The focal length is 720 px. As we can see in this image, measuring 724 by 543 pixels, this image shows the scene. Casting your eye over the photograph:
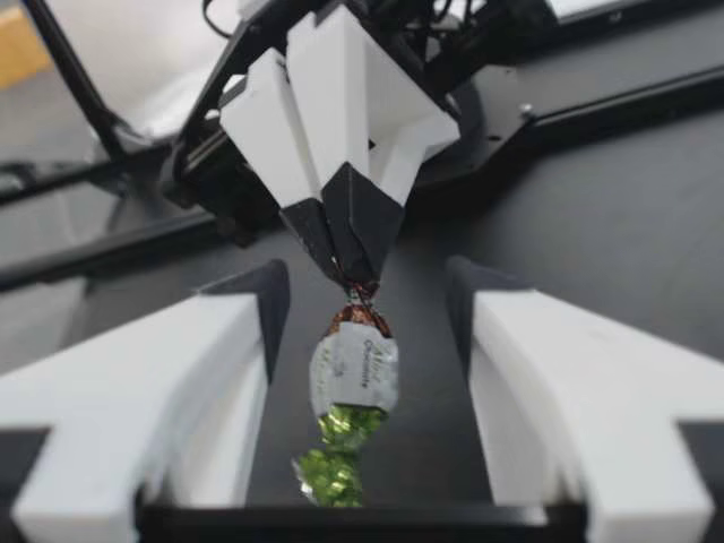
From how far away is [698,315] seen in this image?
0.422 metres

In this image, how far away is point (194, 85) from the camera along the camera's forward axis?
0.873 meters

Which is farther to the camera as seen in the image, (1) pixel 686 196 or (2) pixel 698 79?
(2) pixel 698 79

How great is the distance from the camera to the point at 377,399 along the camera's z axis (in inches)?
5.89

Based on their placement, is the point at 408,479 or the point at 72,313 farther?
the point at 72,313

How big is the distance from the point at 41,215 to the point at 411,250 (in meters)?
0.467

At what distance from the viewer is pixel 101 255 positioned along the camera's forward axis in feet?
2.223

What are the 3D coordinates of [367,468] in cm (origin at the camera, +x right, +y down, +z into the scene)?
(0.5, 10.6, 40.9)

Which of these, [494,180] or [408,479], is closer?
[408,479]

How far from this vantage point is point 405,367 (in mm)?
460

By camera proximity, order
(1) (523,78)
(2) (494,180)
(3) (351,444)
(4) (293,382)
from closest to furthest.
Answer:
(3) (351,444), (4) (293,382), (2) (494,180), (1) (523,78)

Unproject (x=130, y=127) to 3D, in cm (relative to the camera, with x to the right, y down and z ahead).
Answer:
(-25.5, -17.4, 80.7)

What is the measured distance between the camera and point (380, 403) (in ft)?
0.492

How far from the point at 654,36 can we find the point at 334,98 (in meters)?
0.626

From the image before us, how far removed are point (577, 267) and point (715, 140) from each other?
0.561ft

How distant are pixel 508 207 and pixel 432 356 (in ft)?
0.532

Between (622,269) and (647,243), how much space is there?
30mm

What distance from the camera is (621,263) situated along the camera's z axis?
0.476 metres

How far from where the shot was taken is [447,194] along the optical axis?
0.598m

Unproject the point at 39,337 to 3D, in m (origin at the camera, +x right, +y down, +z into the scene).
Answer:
(-0.277, 0.048, 0.625)

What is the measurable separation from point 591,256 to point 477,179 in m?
0.141

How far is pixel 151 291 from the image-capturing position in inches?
24.35

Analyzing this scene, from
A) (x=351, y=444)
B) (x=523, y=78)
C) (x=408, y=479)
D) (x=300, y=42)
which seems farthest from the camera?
(x=523, y=78)
